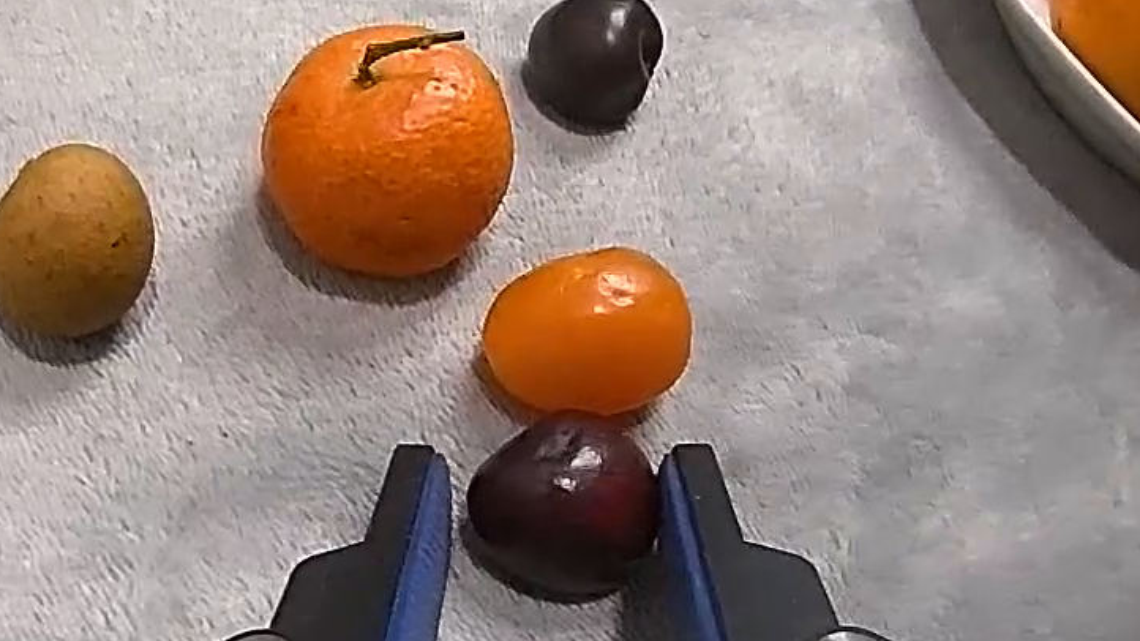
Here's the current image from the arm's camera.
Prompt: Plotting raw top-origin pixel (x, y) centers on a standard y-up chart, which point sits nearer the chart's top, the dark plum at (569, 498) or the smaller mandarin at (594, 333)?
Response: the dark plum

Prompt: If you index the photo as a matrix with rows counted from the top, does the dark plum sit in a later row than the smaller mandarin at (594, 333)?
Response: yes

